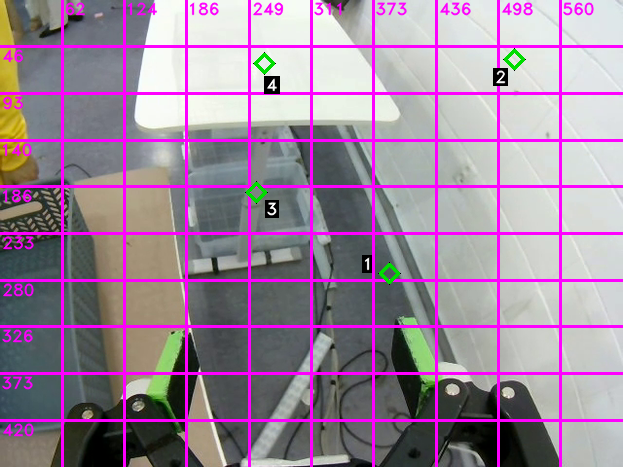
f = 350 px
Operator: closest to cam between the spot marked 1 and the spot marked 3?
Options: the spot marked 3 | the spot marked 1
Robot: the spot marked 3
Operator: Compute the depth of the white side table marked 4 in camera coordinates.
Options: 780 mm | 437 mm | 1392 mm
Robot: 780 mm
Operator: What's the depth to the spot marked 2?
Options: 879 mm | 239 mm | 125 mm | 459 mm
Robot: 879 mm
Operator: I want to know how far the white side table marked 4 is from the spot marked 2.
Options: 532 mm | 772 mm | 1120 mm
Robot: 772 mm
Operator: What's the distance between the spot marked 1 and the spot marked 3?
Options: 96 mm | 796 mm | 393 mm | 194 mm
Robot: 796 mm
